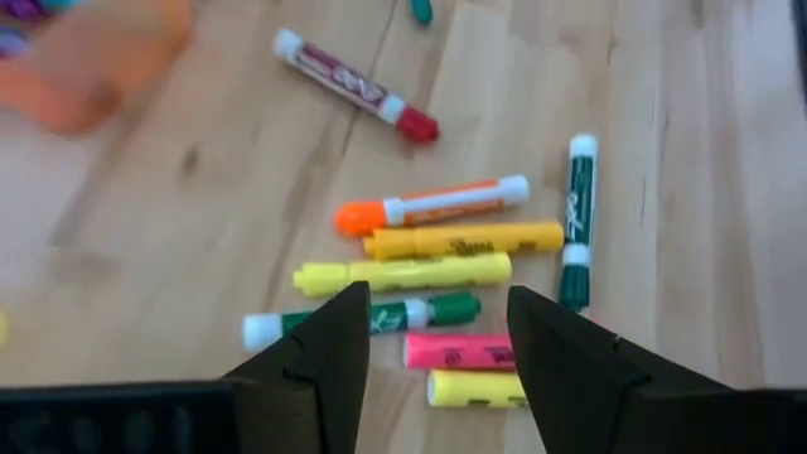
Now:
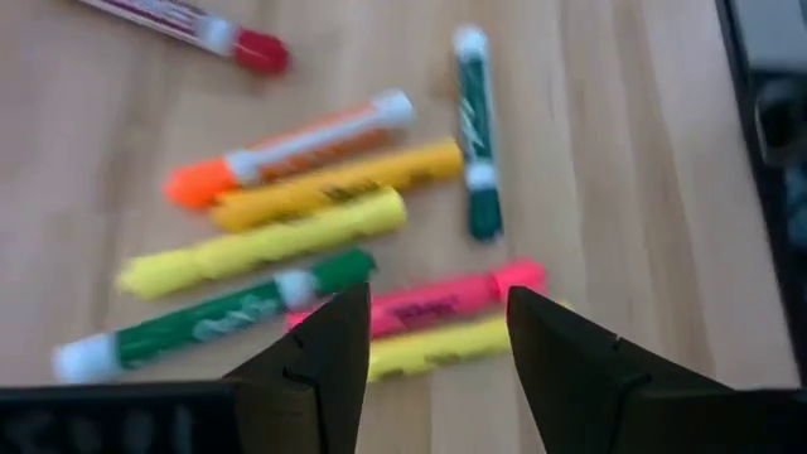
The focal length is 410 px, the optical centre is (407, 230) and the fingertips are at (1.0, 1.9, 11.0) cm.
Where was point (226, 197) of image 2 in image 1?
[378, 231]
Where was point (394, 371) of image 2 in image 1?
[479, 400]
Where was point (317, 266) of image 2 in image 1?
[435, 300]
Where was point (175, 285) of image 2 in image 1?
[330, 289]
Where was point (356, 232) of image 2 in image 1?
[469, 279]
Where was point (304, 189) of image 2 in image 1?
[435, 237]
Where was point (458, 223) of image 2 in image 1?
[552, 290]
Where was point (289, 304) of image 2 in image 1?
[409, 325]
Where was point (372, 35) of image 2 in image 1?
[503, 126]
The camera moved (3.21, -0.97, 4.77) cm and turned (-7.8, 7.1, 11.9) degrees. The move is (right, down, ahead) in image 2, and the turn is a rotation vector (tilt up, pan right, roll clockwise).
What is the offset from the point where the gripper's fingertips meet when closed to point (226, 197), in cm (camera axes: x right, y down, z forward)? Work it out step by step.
Same point in image 1: (378, 231)
Lens distortion: small
With the camera's turn undone = (378, 231) rotated by (7.8, -7.1, -11.9) degrees = (321, 186)
Shift in x = 321 − 226 = 95 px
Pixels from centre = 321 − 407 = -86 px
Depth = (focal length × move right − pixels from centre × move ahead) / shift = (410 × 3.21 − (-86) × 4.77) / 95 = (1316.1 − (-410.22)) / 95 = 1726.32 / 95 = 18.2 cm
Right of the camera = (x − centre x) × depth / focal length = (226 − 407) × 18.2 / 410 = -8.0 cm
Down from the camera = (y − centre y) × depth / focal length = (197 − 230) × 18.2 / 410 = -1.5 cm
Offset = (right, down, depth) − fingertips = (-8.0, -1.5, 18.2) − (1.0, 1.9, 11.0) = (-9.0, -3.4, 7.2) cm
Would closing now pinch that exact spot? no
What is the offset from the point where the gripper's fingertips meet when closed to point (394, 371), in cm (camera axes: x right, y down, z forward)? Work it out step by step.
Same point in image 1: (479, 400)
Lens distortion: small
With the camera's turn undone = (479, 400) rotated by (7.8, -7.1, -11.9) degrees = (452, 324)
Shift in x = 452 − 394 = 58 px
Pixels from centre = 452 − 407 = 45 px
Depth = (focal length × move right − pixels from centre × move ahead) / shift = (410 × 3.21 − 45 × 4.77) / 58 = (1316.1 − 214.65) / 58 = 1101.45 / 58 = 19.0 cm
Right of the camera = (x − centre x) × depth / focal length = (394 − 407) × 19.0 / 410 = -0.6 cm
Down from the camera = (y − centre y) × depth / focal length = (371 − 230) × 19.0 / 410 = 6.5 cm
Offset = (right, down, depth) − fingertips = (-0.6, 6.5, 19.0) − (1.0, 1.9, 11.0) = (-1.6, 4.6, 8.0) cm
Would closing now pinch that exact spot? no
